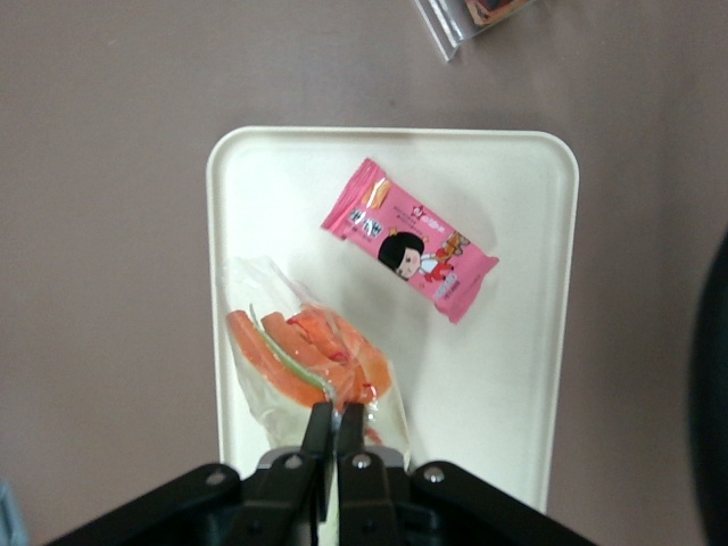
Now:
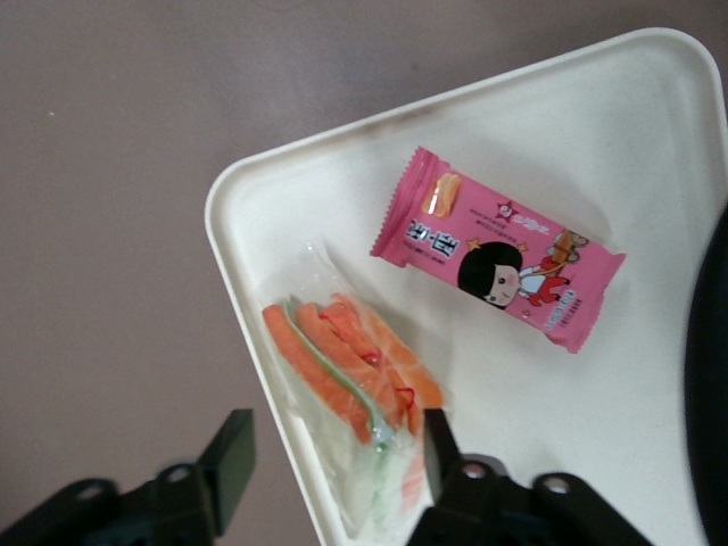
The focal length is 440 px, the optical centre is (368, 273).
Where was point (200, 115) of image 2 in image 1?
[228, 83]
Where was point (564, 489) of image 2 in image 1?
on the gripper
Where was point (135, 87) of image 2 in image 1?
[185, 46]
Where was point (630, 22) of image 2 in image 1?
[538, 124]
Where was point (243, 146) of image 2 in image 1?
[253, 117]
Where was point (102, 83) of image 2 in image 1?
[160, 34]
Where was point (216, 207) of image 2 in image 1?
[218, 154]
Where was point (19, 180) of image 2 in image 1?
[66, 82]
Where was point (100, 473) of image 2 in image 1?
[51, 335]
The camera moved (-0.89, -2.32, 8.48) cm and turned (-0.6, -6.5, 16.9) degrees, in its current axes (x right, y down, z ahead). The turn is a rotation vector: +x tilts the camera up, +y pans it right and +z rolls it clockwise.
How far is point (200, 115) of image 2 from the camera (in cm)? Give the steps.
Same point in image 1: (228, 83)
Lens distortion: small
Corrected for the turn = (228, 83) rotated by (0.6, 6.5, -16.9) degrees = (232, 125)
Shift in x = 232 - 200 = 32 px
Pixels from centre = 232 - 368 = -136 px
Depth = (focal length * move right - pixels from centre * move ahead) / shift = (440 * (-0.89) - (-136) * 8.48) / 32 = (-391.6 - (-1153.28)) / 32 = 761.68 / 32 = 23.8 cm
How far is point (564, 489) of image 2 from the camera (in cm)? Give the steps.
Same point in image 1: it moves with the camera, so can't triangulate
Depth by eye ~ 9.4 cm
